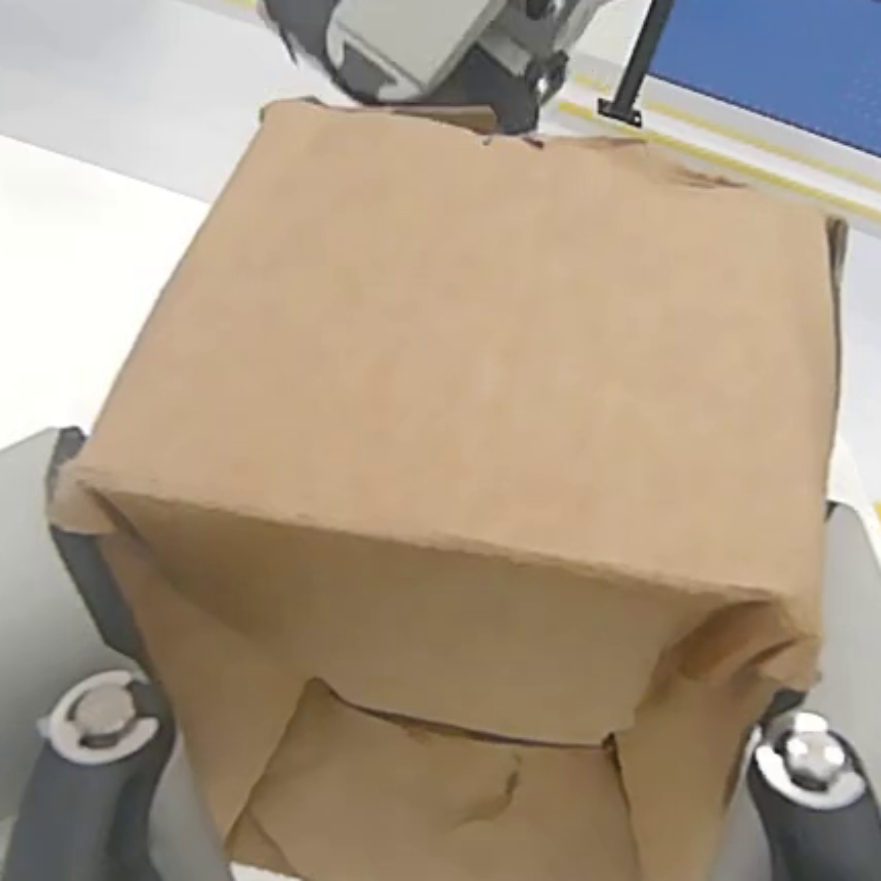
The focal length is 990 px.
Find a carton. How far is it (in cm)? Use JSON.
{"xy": [484, 400], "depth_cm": 9.8}
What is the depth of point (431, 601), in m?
0.10
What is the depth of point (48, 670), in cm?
9.2
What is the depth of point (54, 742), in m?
0.09
